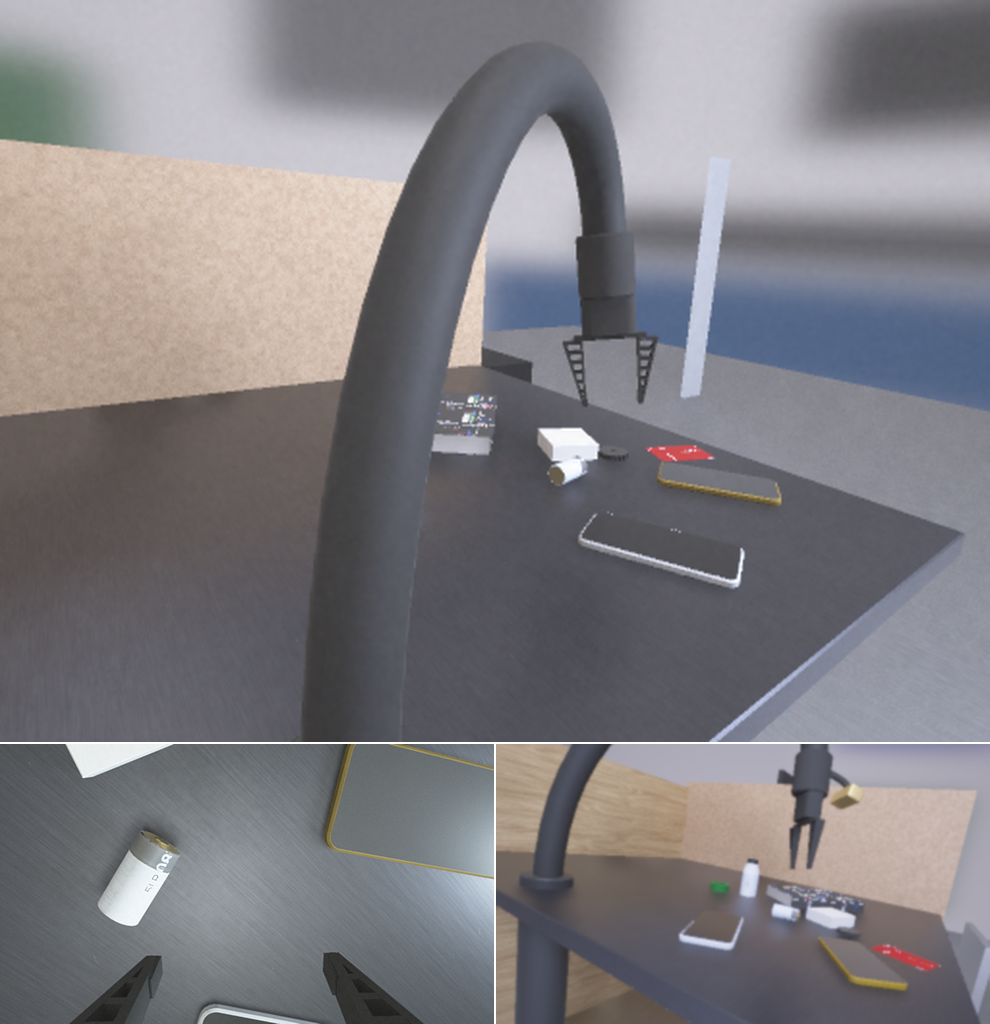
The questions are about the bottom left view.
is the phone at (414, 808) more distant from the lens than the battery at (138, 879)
yes
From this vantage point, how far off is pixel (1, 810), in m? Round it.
0.21 meters from the camera.
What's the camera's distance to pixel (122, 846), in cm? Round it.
The depth is 23 centimeters.
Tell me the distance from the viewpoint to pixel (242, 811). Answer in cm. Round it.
23 centimeters or so.
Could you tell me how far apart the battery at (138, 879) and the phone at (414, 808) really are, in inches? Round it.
roughly 7 inches
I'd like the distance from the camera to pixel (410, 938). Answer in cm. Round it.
28 centimeters.
